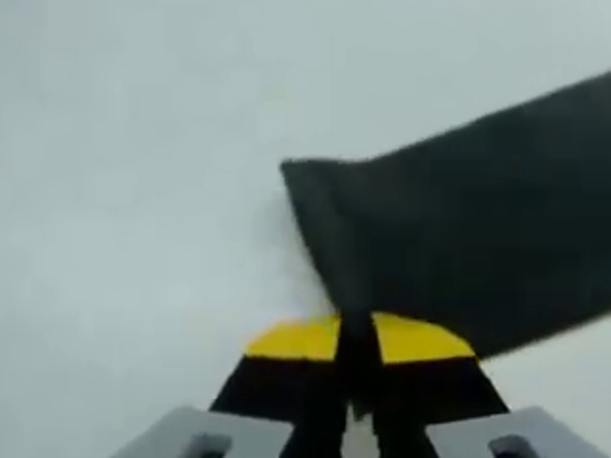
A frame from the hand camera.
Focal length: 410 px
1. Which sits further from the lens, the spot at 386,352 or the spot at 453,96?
It's the spot at 453,96.
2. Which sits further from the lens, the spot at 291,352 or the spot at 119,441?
It's the spot at 119,441.
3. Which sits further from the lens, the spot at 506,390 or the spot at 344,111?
It's the spot at 344,111.
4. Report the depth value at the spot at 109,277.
It's 17.3 centimetres away.
